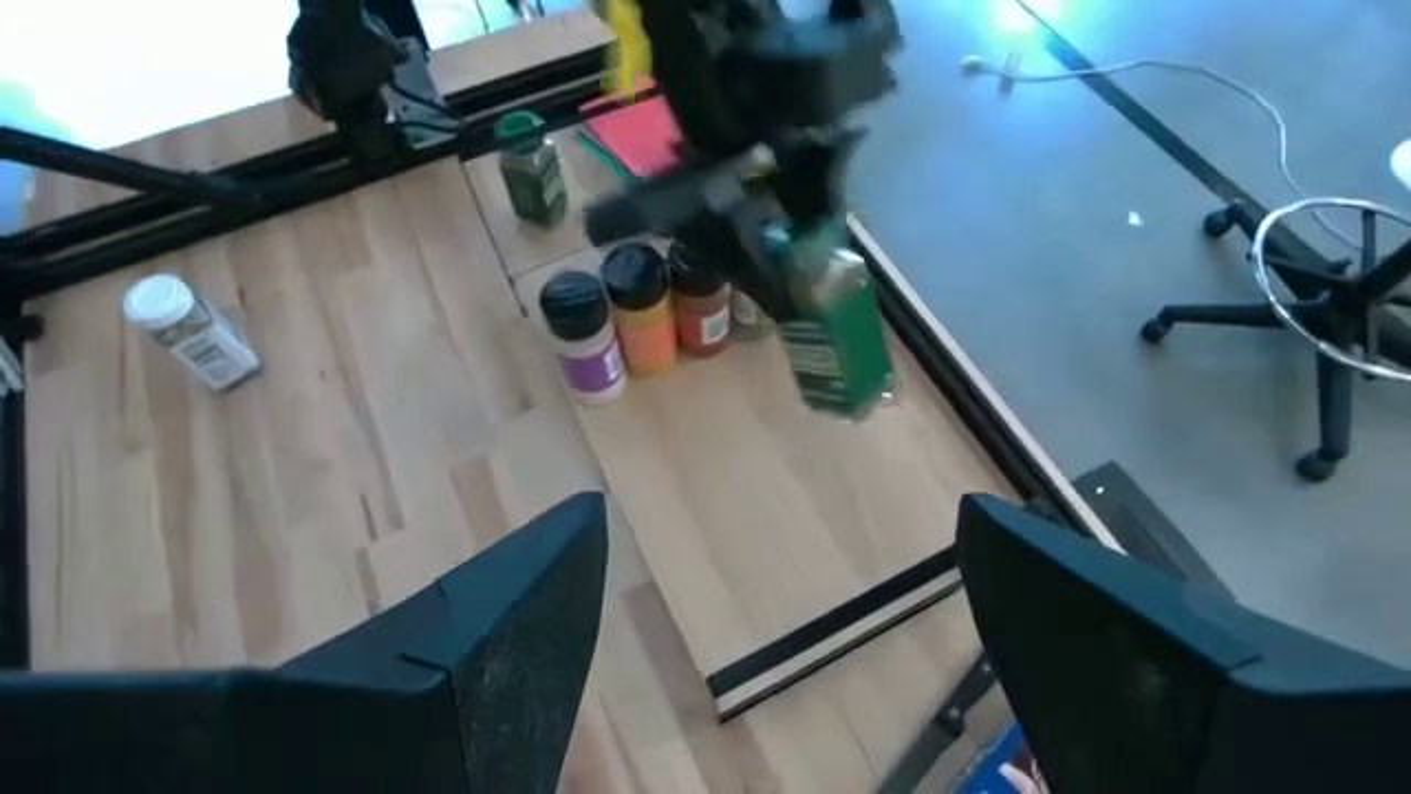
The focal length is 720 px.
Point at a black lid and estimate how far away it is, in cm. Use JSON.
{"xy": [569, 296], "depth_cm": 47.9}
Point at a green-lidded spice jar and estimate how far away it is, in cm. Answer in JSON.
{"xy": [532, 168], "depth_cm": 65.7}
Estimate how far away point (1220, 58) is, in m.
2.066
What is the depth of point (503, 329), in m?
0.664
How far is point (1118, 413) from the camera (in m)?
1.489
